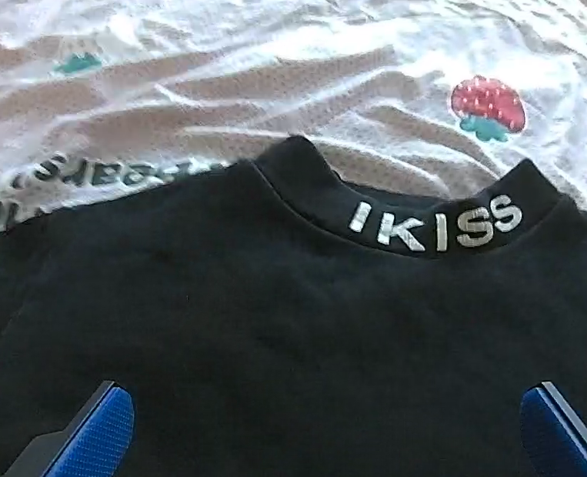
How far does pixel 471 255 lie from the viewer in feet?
0.70

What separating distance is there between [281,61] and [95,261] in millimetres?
175

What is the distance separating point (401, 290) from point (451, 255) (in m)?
0.03

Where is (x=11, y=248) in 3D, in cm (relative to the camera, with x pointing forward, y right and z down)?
(19.6, -13.4, 0.3)

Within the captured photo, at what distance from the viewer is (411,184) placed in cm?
24.7

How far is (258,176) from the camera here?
0.21 meters

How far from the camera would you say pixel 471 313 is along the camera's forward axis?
193mm

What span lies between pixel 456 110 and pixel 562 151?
78mm

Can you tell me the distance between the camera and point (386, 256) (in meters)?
0.21

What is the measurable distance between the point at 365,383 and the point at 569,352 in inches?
3.77

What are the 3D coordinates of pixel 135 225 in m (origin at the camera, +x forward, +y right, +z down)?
(0.203, -0.070, -0.006)

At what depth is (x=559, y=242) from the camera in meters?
0.21

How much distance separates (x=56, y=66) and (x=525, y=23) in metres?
0.41

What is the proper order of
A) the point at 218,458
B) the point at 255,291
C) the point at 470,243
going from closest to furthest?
the point at 218,458
the point at 255,291
the point at 470,243

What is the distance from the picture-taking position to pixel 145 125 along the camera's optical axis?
25.3cm

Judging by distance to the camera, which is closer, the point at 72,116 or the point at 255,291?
the point at 255,291

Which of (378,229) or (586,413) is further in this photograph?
(378,229)

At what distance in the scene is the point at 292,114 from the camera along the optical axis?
0.27 m

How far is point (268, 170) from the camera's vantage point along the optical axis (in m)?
0.22

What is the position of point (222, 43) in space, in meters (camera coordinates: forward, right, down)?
(0.315, -0.051, -0.138)

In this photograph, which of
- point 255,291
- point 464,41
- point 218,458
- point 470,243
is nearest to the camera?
point 218,458

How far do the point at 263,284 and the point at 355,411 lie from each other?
2.48 inches

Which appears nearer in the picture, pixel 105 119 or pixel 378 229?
pixel 378 229
